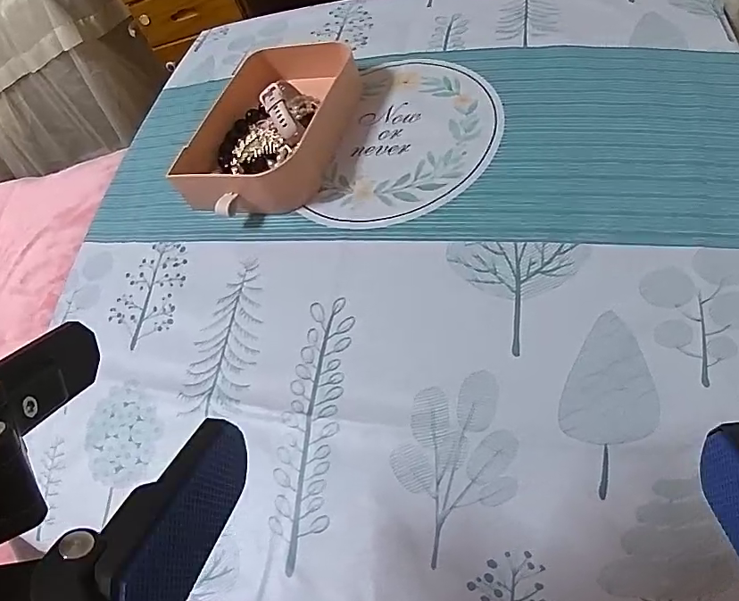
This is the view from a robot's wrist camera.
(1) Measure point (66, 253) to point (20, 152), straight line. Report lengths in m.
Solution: 1.440
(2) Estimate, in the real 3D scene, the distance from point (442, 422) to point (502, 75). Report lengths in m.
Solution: 0.328
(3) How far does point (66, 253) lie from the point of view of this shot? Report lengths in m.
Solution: 0.772
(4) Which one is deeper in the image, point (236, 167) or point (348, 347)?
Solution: point (236, 167)
